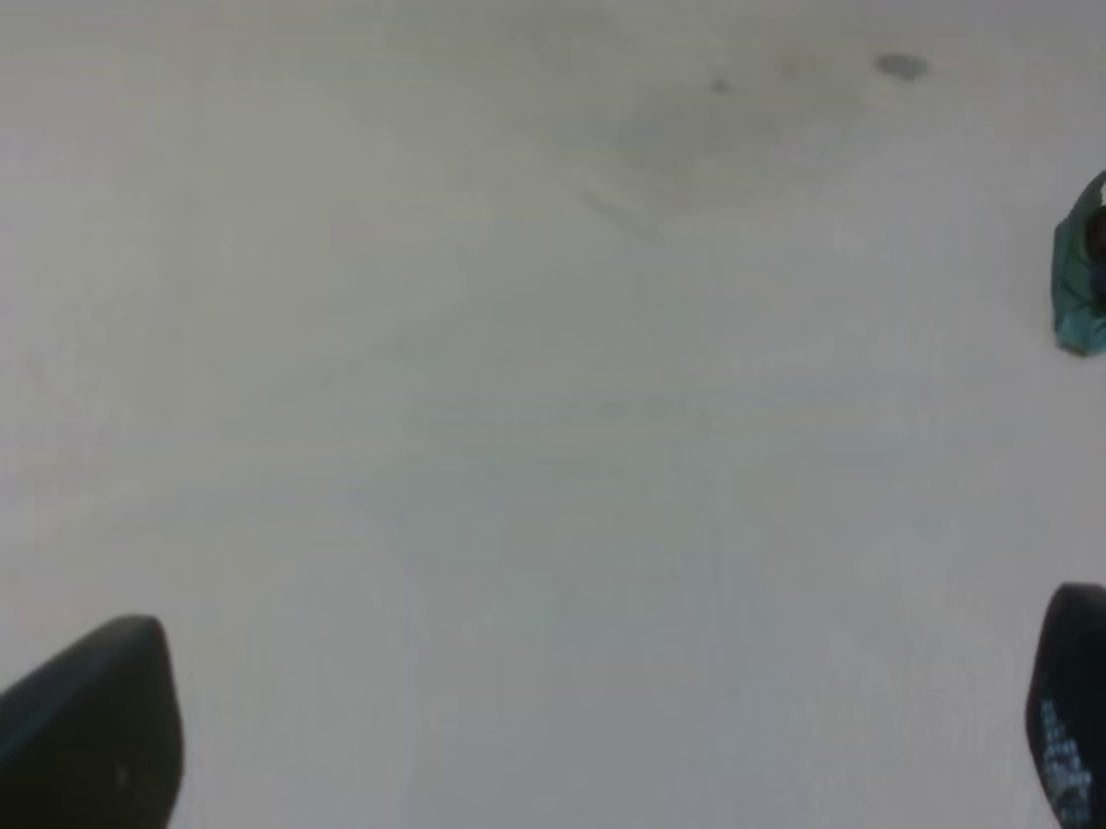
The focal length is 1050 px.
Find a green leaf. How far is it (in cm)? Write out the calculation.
Location: (1079, 275)
Edge pixels: (1078, 197), (1078, 354)
Span in pixels = 354 − 197 = 157 px
True span ≈ 6.4 cm
Depth = focal length × true span ÷ span in pixels = 1050 × 6.4 ÷ 157 = 42.8 cm
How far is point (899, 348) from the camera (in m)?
0.438
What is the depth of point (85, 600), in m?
0.368
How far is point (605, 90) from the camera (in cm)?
51.4
